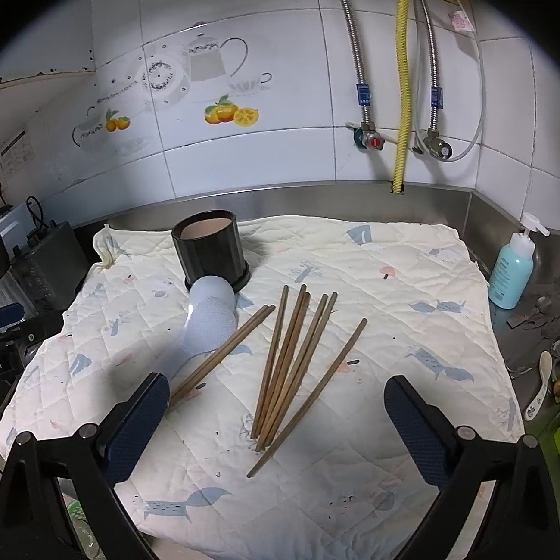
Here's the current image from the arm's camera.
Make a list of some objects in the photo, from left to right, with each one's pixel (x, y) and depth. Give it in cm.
black cup: [207, 243]; 35.3 cm
wooden chopstick: [216, 358]; 31.7 cm
wooden chopstick: [258, 416]; 25.2 cm
wooden chopstick: [268, 431]; 23.7 cm
wooden chopstick: [279, 372]; 29.2 cm
wooden chopstick: [299, 373]; 28.7 cm

